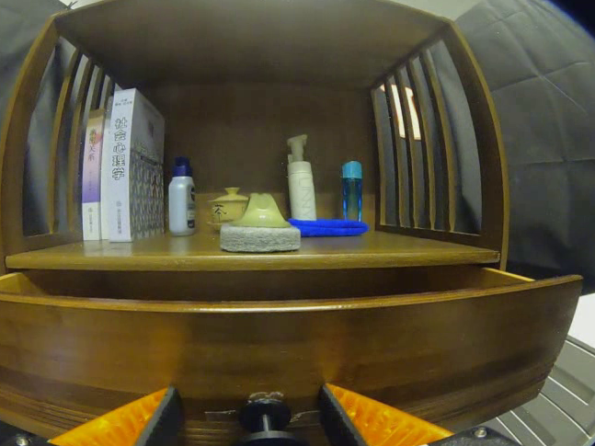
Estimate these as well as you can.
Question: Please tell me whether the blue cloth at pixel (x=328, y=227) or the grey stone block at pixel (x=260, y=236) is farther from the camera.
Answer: The blue cloth

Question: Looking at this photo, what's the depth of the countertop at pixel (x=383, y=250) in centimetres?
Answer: About 28.7 centimeters

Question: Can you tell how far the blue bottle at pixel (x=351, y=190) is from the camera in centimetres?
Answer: About 52.2 centimeters

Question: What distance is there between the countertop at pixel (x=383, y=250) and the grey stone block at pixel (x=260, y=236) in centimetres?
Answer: About 12.2 centimeters

